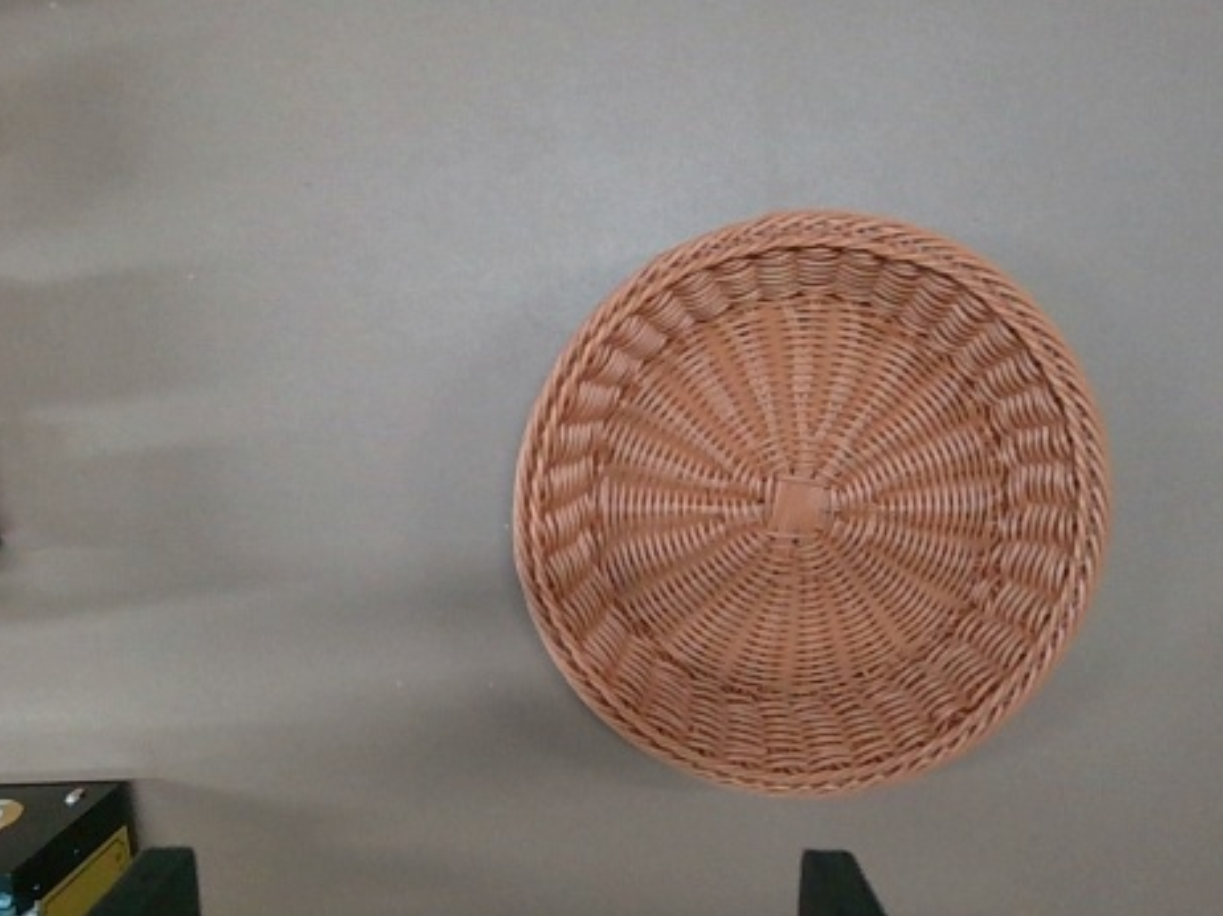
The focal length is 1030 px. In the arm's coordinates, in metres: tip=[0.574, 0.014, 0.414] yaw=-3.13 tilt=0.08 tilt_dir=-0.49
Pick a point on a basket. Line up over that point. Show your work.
Basket: pixel (808, 504)
Going straight down, the gripper lands at: (606, 538)
Offset right in the image ≈ 0.108 m
Offset up in the image ≈ 0.019 m
Image right, in the arm's axes = (cos(yaw), sin(yaw)) = (cos(-3.13), sin(-3.13)) = (-1.000, -0.012)
Image up, in the arm's axes = (-sin(yaw), cos(yaw)) = (0.012, -1.000)
Move = offset right * image right + offset up * image up = 0.108 * (-1.000, -0.012) + 0.019 * (0.012, -1.000) = (-0.108, -0.020) m
Target = tip + move = (0.574, 0.014) + (-0.108, -0.020) = (0.466, -0.006) m
Length of the move = sqrt((-0.108)^2 + (-0.020)^2) = 0.110 m
Already lined up (within 0.02 m)? 0.110 >= 0.02, so no
